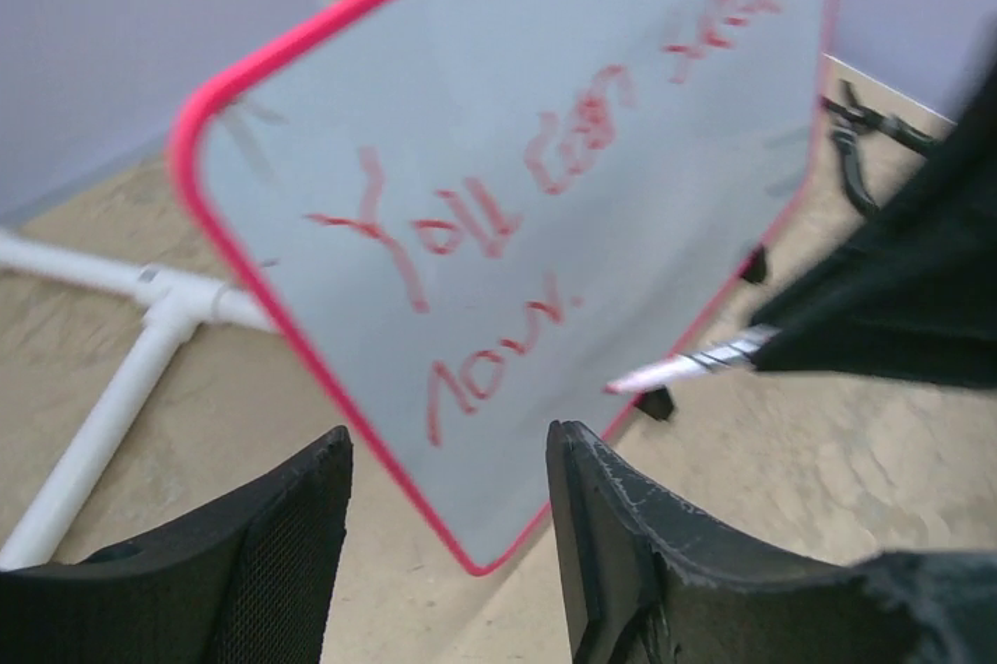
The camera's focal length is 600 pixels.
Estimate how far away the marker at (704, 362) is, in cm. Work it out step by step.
Physical span ~ 5.9 cm
Opposite edges: (622, 393), (766, 340)
Apparent span = sqrt((766 - 622)**2 + (393 - 340)**2) = 153 px
Depth = focal length * physical span / apparent span = 600 * 5.9 / 153 = 23.1 cm
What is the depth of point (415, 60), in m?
0.189
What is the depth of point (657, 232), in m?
0.343
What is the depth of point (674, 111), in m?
0.309
